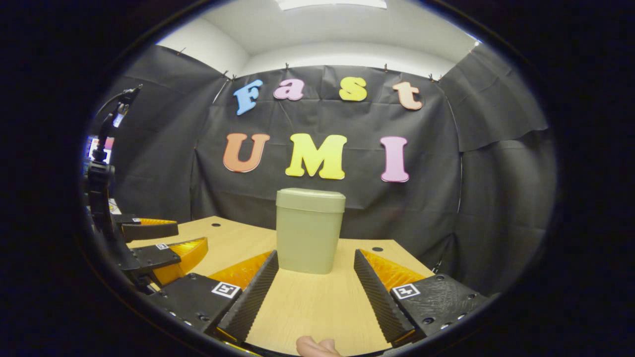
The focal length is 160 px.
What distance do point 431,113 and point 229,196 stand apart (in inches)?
58.37

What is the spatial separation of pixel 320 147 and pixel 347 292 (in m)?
0.844

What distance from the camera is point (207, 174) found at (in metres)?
0.892

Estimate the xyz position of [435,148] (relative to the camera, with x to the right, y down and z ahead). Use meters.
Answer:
(0.721, -0.245, 0.759)

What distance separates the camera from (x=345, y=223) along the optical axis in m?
0.864

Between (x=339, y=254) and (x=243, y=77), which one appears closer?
(x=339, y=254)

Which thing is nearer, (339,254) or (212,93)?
(339,254)

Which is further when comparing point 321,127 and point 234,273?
point 321,127

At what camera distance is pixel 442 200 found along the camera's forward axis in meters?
0.737

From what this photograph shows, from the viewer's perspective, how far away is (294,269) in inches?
17.57

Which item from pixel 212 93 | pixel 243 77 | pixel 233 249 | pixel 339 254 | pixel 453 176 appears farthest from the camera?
pixel 243 77

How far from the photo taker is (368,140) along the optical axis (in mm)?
883

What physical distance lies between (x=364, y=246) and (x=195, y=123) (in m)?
1.430

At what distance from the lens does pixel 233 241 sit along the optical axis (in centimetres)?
60.4

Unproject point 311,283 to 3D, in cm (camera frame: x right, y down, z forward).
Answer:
(-2.4, 34.4, 38.9)

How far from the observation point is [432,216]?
2.458 ft

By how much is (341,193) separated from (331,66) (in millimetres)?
1148

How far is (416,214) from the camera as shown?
783 mm

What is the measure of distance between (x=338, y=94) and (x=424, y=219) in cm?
107.9

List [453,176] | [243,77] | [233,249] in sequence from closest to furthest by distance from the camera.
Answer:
1. [233,249]
2. [453,176]
3. [243,77]

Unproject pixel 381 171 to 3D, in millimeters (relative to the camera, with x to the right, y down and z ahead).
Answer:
(351, -80, 839)

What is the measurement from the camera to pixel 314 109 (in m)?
0.959

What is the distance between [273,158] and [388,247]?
878mm
